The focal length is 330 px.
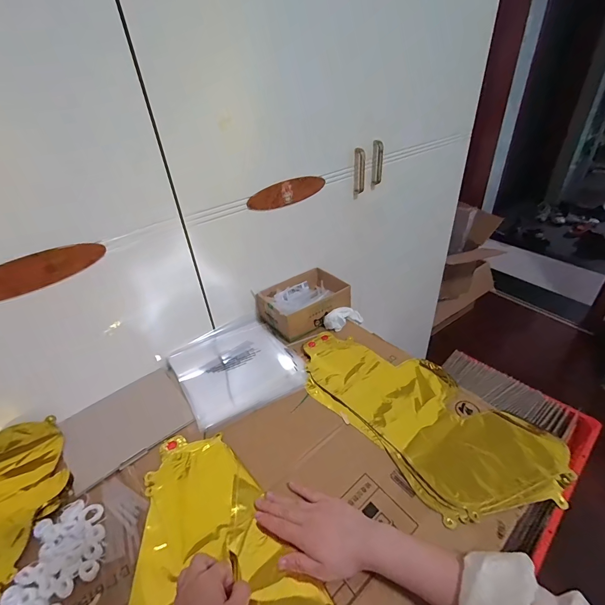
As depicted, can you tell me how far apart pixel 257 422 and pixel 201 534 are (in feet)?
0.589

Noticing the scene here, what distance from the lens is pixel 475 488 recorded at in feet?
1.513

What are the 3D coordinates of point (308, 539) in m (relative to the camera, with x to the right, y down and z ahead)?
(0.007, 0.283, 0.398)

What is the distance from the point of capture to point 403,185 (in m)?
1.301

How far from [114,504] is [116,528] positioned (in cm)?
3.5

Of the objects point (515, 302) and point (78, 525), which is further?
point (515, 302)

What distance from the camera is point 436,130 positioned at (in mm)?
1086

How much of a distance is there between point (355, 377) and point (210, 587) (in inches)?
14.69

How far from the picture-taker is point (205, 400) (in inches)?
24.09

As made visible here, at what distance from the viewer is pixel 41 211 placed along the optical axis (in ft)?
1.888

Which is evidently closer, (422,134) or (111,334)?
(111,334)

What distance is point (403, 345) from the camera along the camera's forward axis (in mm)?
1597

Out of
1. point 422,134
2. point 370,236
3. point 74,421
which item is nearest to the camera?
point 74,421

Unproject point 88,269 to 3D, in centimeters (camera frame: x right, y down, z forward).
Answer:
(-34.4, -5.3, 53.5)

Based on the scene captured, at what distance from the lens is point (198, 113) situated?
0.676 m

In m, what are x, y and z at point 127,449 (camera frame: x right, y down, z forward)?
(-0.304, 0.254, 0.577)

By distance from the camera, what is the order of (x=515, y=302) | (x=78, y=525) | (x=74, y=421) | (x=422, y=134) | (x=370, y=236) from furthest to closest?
1. (x=515, y=302)
2. (x=370, y=236)
3. (x=422, y=134)
4. (x=74, y=421)
5. (x=78, y=525)

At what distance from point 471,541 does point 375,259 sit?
121.7 cm

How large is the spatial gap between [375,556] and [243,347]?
439 mm

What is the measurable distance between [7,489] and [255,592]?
0.408 meters

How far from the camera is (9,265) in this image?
17.95 inches

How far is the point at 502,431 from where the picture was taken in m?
0.531

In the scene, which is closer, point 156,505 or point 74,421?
point 156,505
